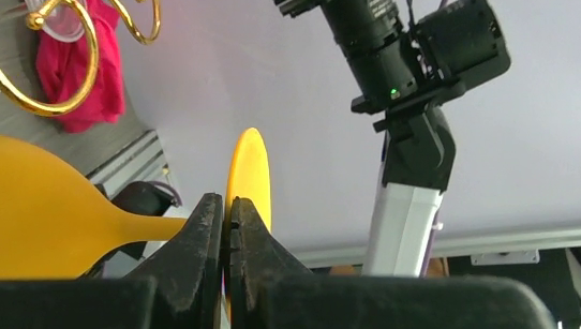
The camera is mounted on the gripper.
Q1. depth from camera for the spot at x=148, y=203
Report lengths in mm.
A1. Approximately 544 millimetres.

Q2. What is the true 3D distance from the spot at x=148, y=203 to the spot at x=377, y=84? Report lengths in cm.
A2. That's roughly 30.2 centimetres.

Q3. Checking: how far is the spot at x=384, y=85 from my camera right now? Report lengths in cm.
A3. Looks like 41.4 centimetres.

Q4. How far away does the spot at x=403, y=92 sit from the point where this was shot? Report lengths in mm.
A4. Close to 415 millimetres.

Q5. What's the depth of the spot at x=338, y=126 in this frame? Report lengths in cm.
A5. Around 80.3 centimetres.

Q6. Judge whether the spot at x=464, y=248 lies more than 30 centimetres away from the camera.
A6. Yes.

